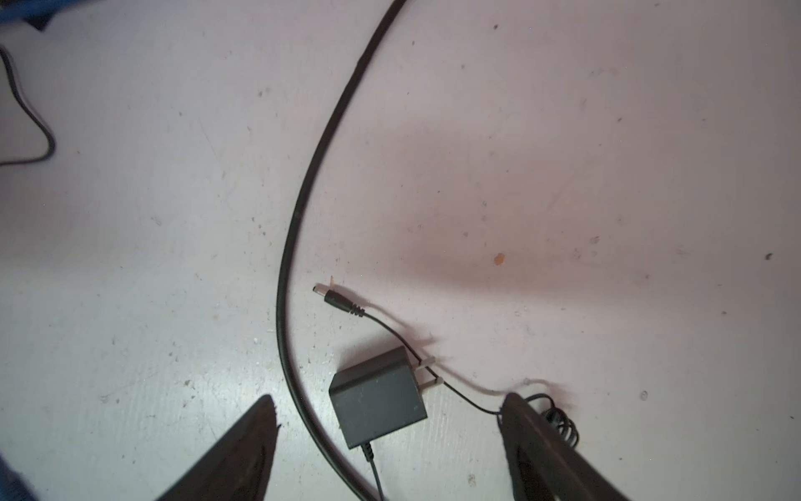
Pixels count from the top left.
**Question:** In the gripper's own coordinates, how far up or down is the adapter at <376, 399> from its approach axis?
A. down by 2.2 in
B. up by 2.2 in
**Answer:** A. down by 2.2 in

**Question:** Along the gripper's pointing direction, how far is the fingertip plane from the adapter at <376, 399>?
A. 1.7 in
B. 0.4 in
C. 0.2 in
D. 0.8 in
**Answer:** A. 1.7 in

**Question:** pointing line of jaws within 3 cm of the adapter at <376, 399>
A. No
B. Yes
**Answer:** A. No

